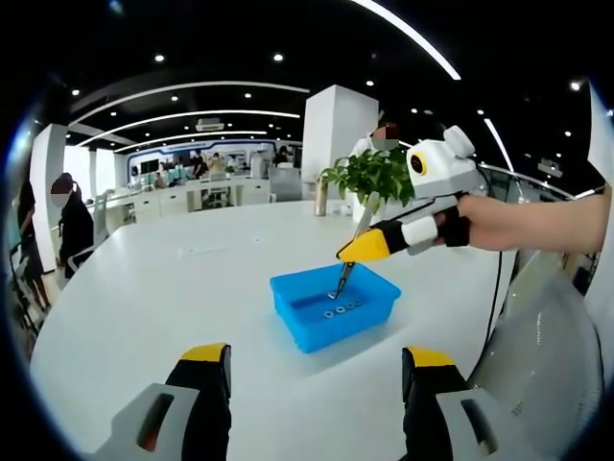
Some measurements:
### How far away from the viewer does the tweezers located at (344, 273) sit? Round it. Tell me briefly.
The tweezers located at (344, 273) has a depth from the camera of 0.21 metres.

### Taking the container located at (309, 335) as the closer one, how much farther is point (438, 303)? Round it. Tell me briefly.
Along the optical axis, point (438, 303) is offset behind the container located at (309, 335) by 0.13 metres.

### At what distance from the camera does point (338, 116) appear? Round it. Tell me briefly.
The z-distance from the camera to point (338, 116) is 2.64 metres.

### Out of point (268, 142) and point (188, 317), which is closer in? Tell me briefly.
Looking at point (268, 142) and point (188, 317), what sits nearer the lens is point (188, 317).

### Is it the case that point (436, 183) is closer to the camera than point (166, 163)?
Yes

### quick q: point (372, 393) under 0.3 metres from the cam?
Yes

